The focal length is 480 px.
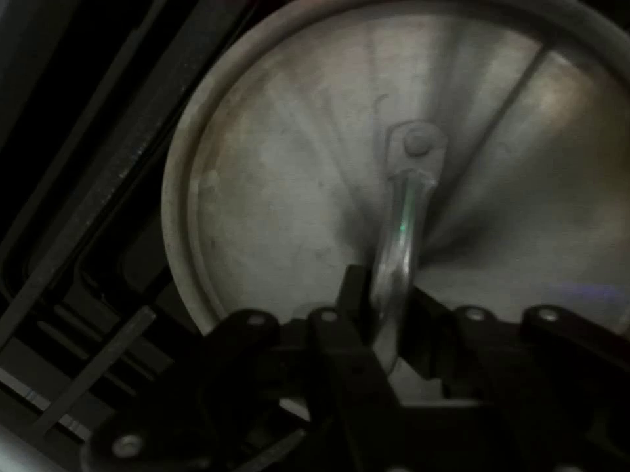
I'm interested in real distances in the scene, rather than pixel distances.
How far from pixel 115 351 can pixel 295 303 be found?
0.113 metres

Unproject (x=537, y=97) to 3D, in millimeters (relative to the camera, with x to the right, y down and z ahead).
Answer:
(69, -44, 156)

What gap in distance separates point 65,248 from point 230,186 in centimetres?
9.3

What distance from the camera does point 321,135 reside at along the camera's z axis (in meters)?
0.171

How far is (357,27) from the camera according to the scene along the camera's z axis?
15.8 cm

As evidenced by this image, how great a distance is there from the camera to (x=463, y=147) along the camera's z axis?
16.3 cm

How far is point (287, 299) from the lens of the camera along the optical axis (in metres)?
0.197

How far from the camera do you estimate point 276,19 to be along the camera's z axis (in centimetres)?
15.8

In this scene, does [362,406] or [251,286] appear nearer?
[362,406]

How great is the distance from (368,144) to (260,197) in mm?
47

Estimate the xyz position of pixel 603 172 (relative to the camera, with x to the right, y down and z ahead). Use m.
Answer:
(0.093, -0.021, 0.163)

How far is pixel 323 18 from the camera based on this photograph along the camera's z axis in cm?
15.9

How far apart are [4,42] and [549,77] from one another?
19.5cm

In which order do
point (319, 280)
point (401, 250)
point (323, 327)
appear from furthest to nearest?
1. point (319, 280)
2. point (401, 250)
3. point (323, 327)

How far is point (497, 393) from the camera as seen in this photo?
92 millimetres

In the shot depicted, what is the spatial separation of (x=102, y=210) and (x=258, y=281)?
78mm

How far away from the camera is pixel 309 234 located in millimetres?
185

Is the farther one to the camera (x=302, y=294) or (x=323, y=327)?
(x=302, y=294)

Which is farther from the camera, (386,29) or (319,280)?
(319,280)

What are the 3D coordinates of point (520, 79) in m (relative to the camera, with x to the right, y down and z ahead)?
(0.064, -0.049, 0.155)

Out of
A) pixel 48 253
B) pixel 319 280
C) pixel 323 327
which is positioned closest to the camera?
pixel 323 327

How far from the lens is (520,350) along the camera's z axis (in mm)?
108
